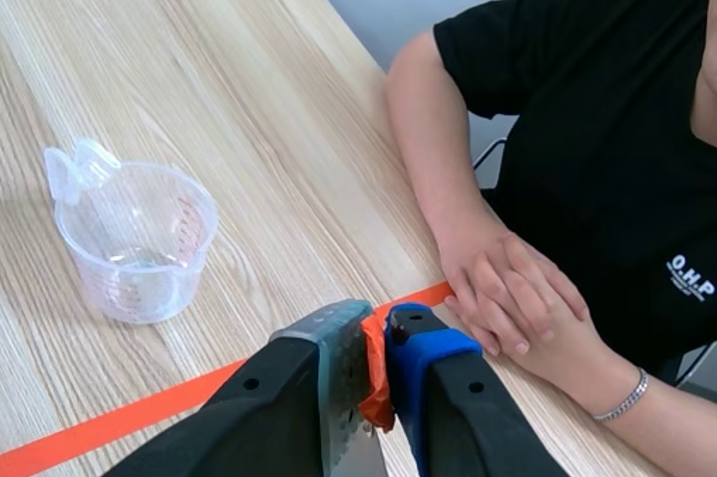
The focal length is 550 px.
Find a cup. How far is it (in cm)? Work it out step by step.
Pixel: (135, 223)
Edge pixels: (91, 303), (140, 162)
Apparent span = sqrt((140 - 91)**2 + (303 - 162)**2) = 149 px
Physical span ~ 10.3 cm
Depth = focal length * physical span / apparent span = 550 * 10.3 / 149 = 38.0 cm
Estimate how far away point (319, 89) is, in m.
0.634
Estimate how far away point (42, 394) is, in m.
0.352
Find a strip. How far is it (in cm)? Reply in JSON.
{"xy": [45, 453], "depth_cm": 33.5}
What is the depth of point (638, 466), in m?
0.537
